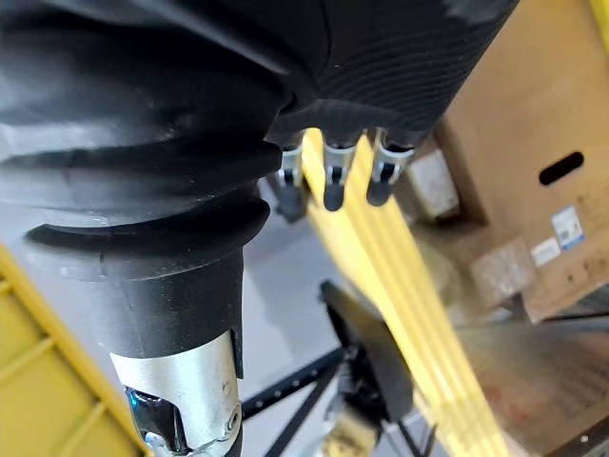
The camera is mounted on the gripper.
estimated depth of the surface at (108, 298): 6.8 centimetres
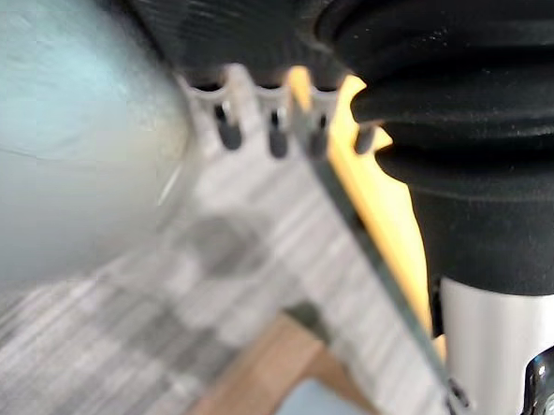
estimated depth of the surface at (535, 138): 4.4 centimetres
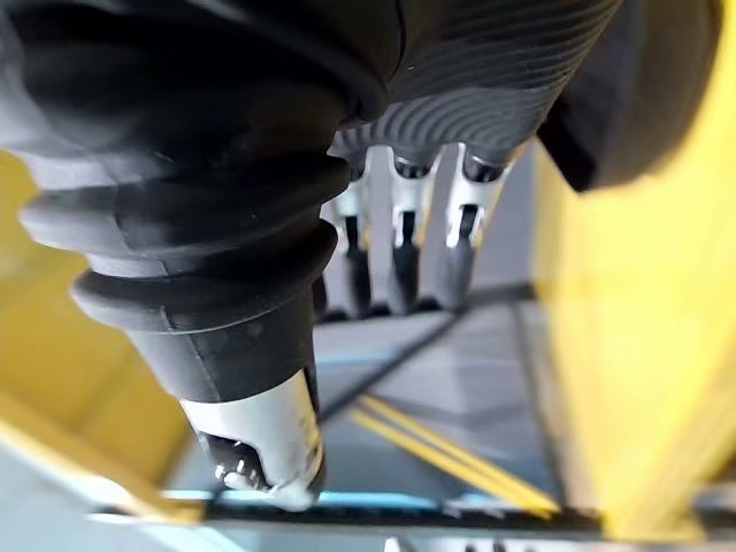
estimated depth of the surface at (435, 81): 7.7 centimetres
